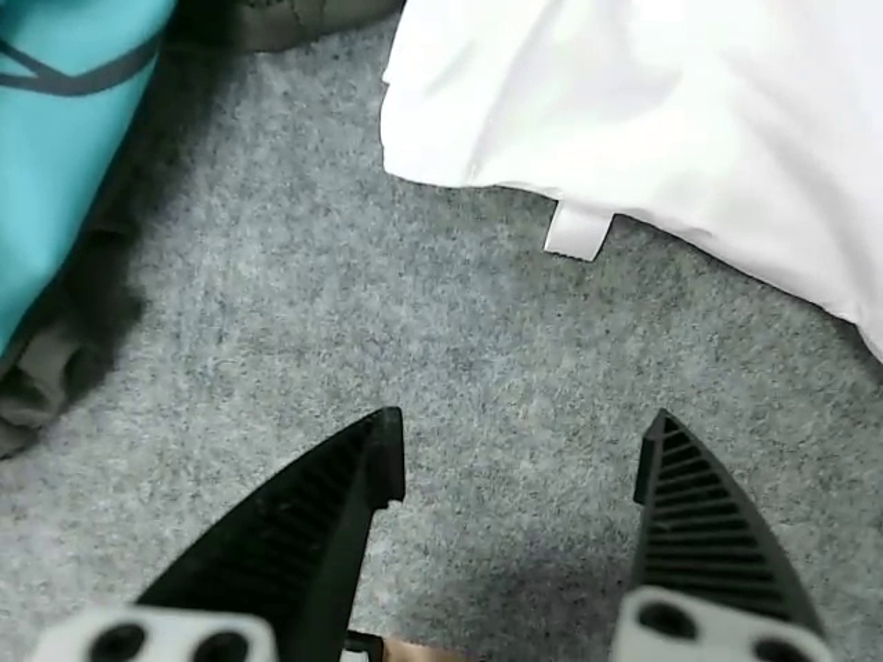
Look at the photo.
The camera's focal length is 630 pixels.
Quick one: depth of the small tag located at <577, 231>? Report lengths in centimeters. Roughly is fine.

Estimated at 17 cm.

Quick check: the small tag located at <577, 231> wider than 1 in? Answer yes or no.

no

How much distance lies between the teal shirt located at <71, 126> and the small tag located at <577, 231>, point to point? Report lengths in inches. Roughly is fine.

5 in

